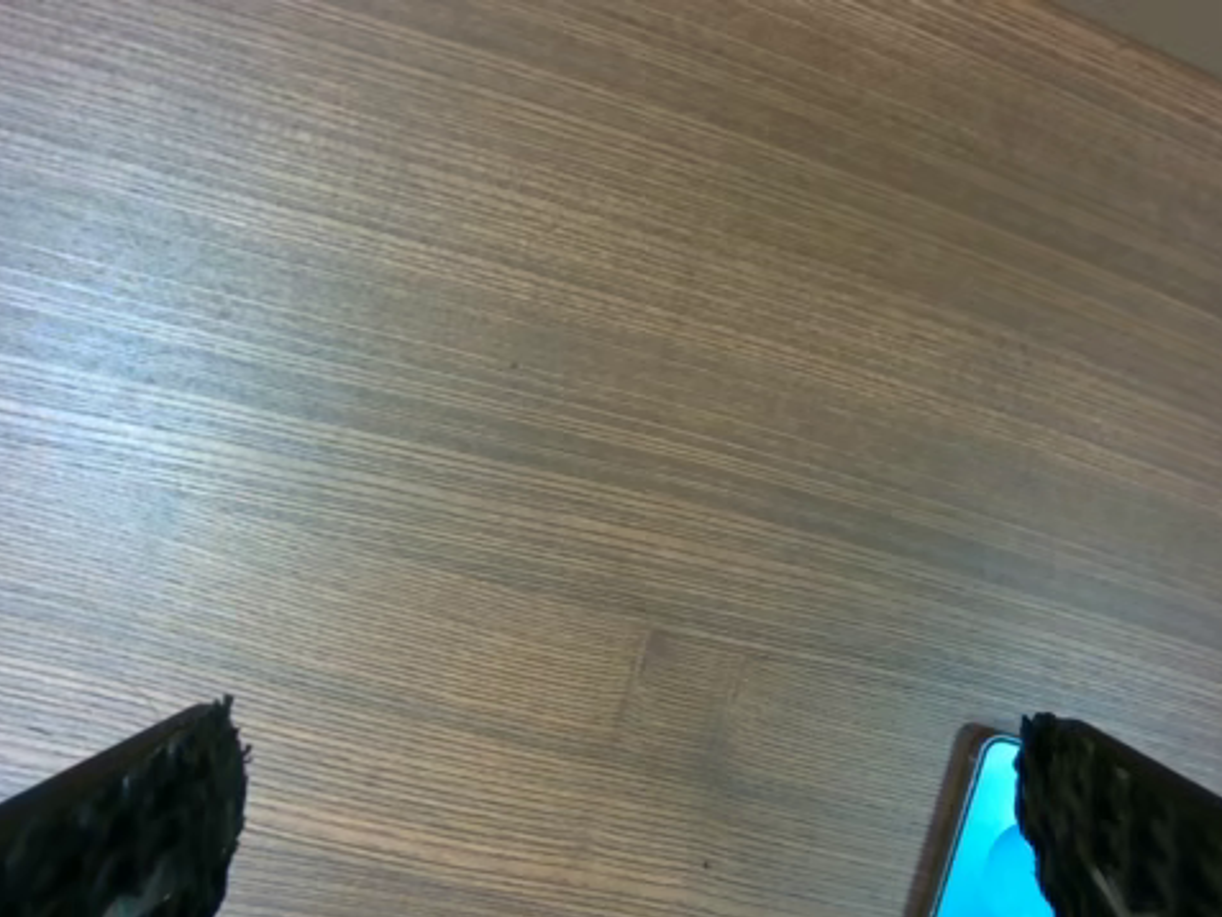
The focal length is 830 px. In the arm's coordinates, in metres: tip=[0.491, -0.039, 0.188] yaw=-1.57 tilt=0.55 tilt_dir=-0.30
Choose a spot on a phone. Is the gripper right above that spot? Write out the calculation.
Phone: pixel (979, 828)
Where the gripper would land: (542, 595)
Error right in the picture ≈ 0.167 m
Error up in the picture ≈ -0.090 m
Picture right, in the arm's axes = (cos(yaw), sin(yaw)) = (cos(-1.57), sin(-1.57)) = (0.001, -1.000)
Picture up, in the arm's axes = (-sin(yaw), cos(yaw)) = (1.000, 0.001)
Move = error right · picture right + error up · picture up = 0.167 · (0.001, -1.000) + (-0.090) · (1.000, 0.001) = (-0.090, -0.167) m
Target = tip + move = (0.491, -0.039) + (-0.090, -0.167) = (0.401, -0.206) m
Distance to move = √((-0.090)² + (-0.167)²) = 0.190 m
Lined up (within 0.02 m)? 0.190 ≥ 0.02, so no
